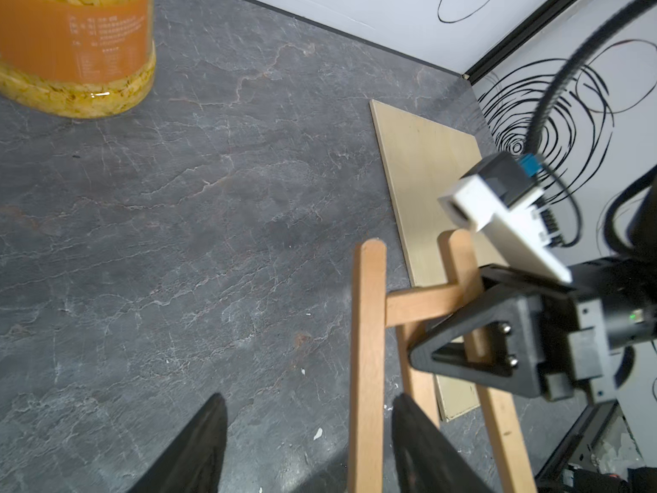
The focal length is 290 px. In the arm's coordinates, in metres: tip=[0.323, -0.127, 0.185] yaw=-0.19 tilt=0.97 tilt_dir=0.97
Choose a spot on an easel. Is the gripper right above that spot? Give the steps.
Easel: at (403, 308)
Spot straight below the gripper: (203, 381)
Gap right in the picture ≈ 0.094 m
Gap up in the picture ≈ 0.044 m
Picture right, in the arm's axes = (cos(yaw), sin(yaw)) = (cos(-0.19), sin(-0.19)) = (0.982, -0.189)
Picture up, in the arm's axes = (-sin(yaw), cos(yaw)) = (0.189, 0.982)
Move = gap right × picture right + gap up × picture up = 0.094 × (0.982, -0.189) + 0.044 × (0.189, 0.982) = (0.101, 0.025) m
New position = tip + move = (0.323, -0.127) + (0.101, 0.025) = (0.424, -0.102) m
Distance to move = √(0.101² + 0.025²) = 0.104 m
Lined up (within 0.02 m)? 0.104 ≥ 0.02, so no
